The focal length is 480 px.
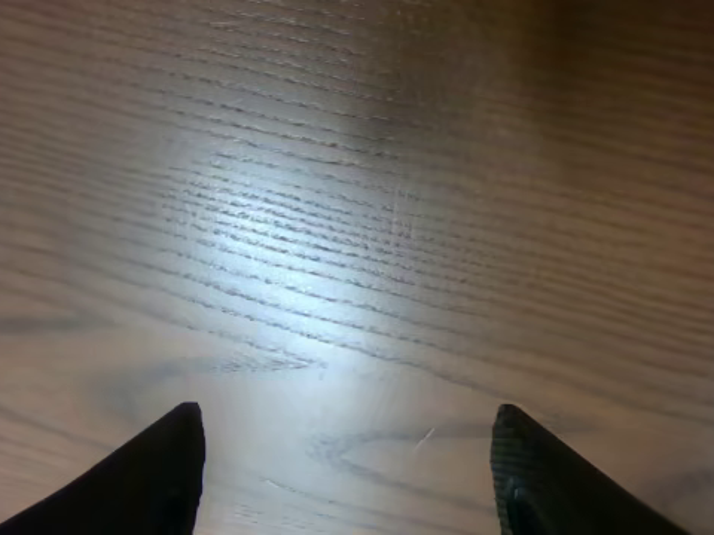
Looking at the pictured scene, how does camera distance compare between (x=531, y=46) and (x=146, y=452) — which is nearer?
(x=146, y=452)

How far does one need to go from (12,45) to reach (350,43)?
0.332ft

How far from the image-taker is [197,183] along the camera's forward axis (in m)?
0.16

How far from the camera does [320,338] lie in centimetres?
18.2

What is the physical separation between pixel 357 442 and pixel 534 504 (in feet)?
0.44

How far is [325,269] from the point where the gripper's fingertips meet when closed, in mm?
82

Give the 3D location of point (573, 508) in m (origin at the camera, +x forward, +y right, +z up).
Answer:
(0.067, 0.030, -0.034)

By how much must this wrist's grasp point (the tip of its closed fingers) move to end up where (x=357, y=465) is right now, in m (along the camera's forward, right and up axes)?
(0.119, 0.002, -0.054)

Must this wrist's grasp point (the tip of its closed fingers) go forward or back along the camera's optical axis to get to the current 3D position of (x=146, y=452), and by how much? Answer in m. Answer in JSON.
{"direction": "back", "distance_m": 0.022}

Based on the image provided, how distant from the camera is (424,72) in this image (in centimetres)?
13.7

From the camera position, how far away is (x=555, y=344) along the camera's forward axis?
0.18 meters

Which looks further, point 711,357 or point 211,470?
point 211,470

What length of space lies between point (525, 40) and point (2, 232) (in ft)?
0.61

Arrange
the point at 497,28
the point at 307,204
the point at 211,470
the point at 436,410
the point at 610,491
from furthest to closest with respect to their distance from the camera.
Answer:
the point at 211,470 > the point at 436,410 > the point at 307,204 > the point at 497,28 > the point at 610,491

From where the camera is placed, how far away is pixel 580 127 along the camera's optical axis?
0.14 meters

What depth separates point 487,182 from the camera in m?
0.15

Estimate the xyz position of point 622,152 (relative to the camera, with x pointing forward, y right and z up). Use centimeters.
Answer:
(14.3, 7.8, 3.4)

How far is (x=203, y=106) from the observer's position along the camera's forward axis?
0.477 feet

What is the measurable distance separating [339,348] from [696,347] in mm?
128

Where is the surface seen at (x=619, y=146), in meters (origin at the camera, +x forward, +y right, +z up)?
(0.142, 0.077, 0.036)

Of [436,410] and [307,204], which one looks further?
[436,410]

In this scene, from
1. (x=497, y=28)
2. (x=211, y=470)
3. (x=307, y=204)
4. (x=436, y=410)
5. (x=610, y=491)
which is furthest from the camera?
(x=211, y=470)

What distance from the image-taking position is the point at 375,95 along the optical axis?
14.1 centimetres

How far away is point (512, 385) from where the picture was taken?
186 millimetres

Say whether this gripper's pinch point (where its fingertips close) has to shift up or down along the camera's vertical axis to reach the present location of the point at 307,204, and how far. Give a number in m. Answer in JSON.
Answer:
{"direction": "up", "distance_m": 0.055}

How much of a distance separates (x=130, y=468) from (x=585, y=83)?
5.60 inches

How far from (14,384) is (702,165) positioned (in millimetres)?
272
